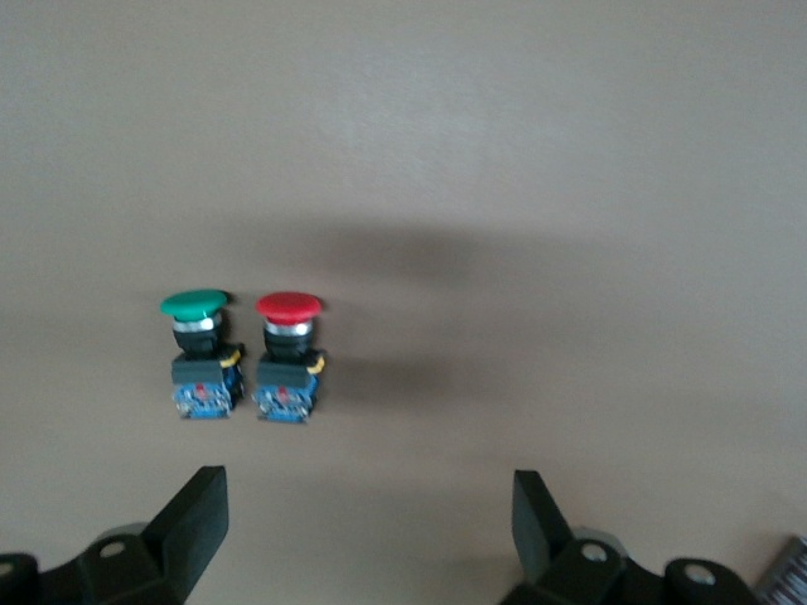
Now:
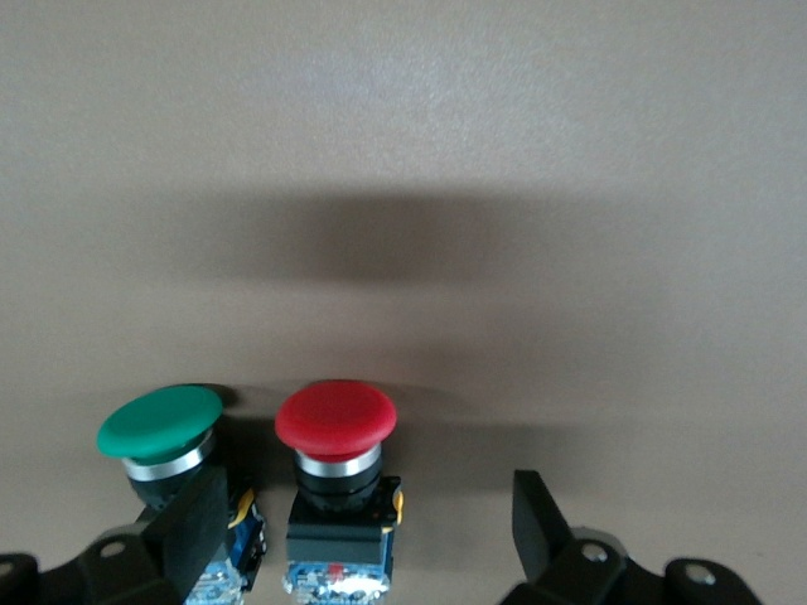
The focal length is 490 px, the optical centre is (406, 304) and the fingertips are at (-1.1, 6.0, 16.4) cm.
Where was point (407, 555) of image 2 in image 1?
[326, 401]
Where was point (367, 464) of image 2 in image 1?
[303, 332]
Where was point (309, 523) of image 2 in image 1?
[270, 362]
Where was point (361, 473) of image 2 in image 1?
[299, 336]
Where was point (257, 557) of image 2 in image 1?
[238, 396]
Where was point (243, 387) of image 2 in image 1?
[239, 293]
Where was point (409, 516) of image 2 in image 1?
[329, 376]
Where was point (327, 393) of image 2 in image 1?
[285, 295]
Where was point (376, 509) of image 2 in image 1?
[307, 360]
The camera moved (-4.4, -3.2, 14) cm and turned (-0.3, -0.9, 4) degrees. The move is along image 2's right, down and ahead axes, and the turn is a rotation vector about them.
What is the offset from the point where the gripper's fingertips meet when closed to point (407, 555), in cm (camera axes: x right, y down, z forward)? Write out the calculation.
In image 1: (326, 401)
Lens distortion: small
With the camera's turn undone = (326, 401) rotated by (0.3, 0.9, -4) degrees = (341, 403)
Shift in y = 403 − 555 = -152 px
Pixels from centre = 403 − 304 = 99 px
Depth = (focal length × move down − pixels from centre × move ahead) / shift = (490 × (-3.2) − 99 × 14) / (-152) = (-1568 − 1386) / (-152) = -2954 / (-152) = 19.4 cm
Right of the camera = (x − centre x) × depth / focal length = (407 − 406) × 19.4 / 490 = 0.0 cm
Down from the camera = (y − centre y) × depth / focal length = (555 − 304) × 19.4 / 490 = 9.9 cm
From the fingertips = (right, down, depth) − fingertips = (0.0, 9.9, 19.4) − (-1.1, 6.0, 16.4) = (1.1, 3.9, 3.0) cm
If I closed now, would that point be between the fingertips? no
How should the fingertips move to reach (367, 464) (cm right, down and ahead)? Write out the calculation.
In image 1: (303, 332)
Lens distortion: small
With the camera's turn undone = (303, 332) rotated by (0.3, 0.9, -4) degrees = (313, 336)
Shift in y = 336 − 464 = -128 px
Pixels from centre = 336 − 304 = 32 px
Depth = (focal length × move down − pixels from centre × move ahead) / shift = (490 × (-3.2) − 32 × 14) / (-128) = (-1568 − 448) / (-128) = -2016 / (-128) = 15.8 cm
Right of the camera = (x − centre x) × depth / focal length = (367 − 406) × 15.8 / 490 = -1.3 cm
Down from the camera = (y − centre y) × depth / focal length = (464 − 304) × 15.8 / 490 = 5.2 cm
From the fingertips = (right, down, depth) − fingertips = (-1.3, 5.2, 15.8) − (-1.1, 6.0, 16.4) = (-0.2, -0.8, -0.6) cm
If I closed now, would that point be between the fingertips? yes
